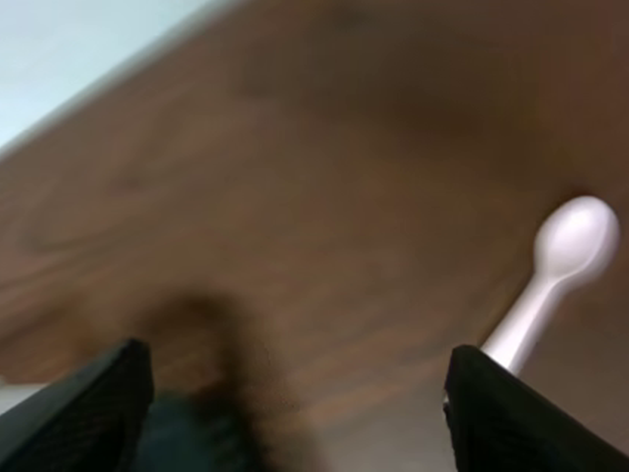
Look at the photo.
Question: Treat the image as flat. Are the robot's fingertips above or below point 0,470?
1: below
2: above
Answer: 2: above

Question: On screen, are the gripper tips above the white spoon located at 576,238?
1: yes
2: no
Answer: 2: no

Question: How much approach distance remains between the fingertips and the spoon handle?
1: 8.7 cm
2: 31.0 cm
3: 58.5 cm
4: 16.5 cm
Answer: 4: 16.5 cm

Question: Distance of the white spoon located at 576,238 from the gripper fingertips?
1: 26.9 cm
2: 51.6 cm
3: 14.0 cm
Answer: 1: 26.9 cm

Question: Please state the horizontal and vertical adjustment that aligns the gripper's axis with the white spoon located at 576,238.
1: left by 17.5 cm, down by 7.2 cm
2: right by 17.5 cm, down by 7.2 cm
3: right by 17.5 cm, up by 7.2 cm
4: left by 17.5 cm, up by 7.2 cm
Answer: 2: right by 17.5 cm, down by 7.2 cm

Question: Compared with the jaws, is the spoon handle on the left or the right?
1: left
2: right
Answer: 2: right

